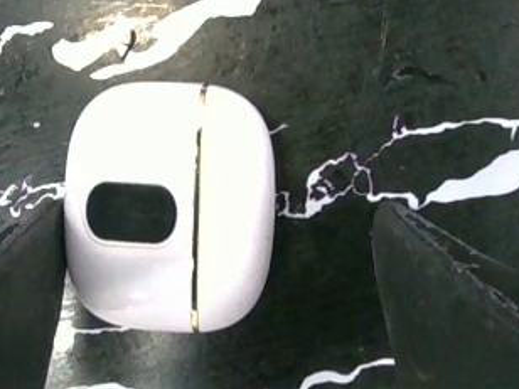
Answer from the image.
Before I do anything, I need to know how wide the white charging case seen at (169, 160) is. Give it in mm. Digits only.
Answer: 44
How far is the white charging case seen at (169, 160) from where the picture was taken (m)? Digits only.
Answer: 0.134
